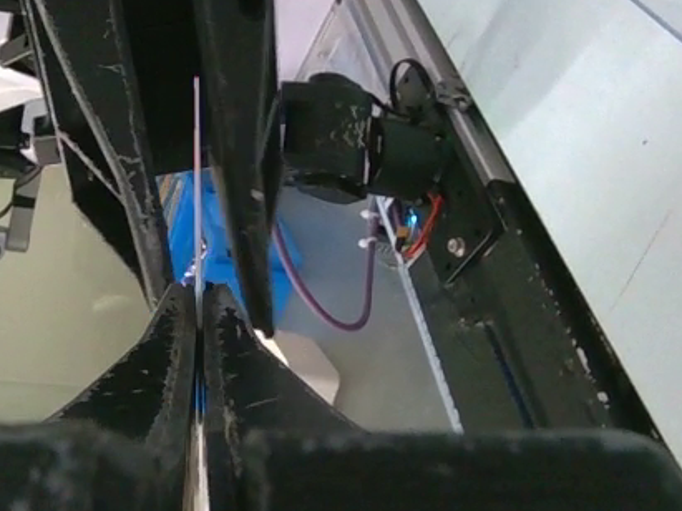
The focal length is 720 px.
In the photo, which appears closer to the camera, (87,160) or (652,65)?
(87,160)

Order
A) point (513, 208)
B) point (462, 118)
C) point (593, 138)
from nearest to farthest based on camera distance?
point (593, 138) → point (513, 208) → point (462, 118)

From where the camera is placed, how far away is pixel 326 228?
775 millimetres

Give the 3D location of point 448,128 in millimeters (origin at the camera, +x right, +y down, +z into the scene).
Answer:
(83, -102, 589)

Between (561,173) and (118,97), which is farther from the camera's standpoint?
(561,173)

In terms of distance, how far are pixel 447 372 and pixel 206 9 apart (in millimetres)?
437

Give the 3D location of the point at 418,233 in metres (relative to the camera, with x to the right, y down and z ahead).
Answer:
(0.060, -0.019, 0.607)

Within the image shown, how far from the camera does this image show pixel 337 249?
749 millimetres

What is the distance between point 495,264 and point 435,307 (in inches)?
2.92

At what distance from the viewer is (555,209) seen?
49.7 cm

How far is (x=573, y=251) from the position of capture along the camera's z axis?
0.48m

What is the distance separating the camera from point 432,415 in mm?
582

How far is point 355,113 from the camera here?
0.54m

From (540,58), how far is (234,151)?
0.40m

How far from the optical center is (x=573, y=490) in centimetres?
3.6

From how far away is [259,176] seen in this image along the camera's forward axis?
0.17 meters

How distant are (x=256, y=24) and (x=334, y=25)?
2.224 ft

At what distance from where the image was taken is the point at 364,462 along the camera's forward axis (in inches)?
1.37

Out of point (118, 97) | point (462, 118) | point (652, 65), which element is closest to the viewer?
point (118, 97)

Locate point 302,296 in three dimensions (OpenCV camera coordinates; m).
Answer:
(-0.043, 0.042, 0.771)

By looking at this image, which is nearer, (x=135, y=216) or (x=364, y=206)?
(x=135, y=216)

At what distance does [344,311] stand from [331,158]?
22.7 cm

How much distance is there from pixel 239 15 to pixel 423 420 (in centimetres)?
46.7
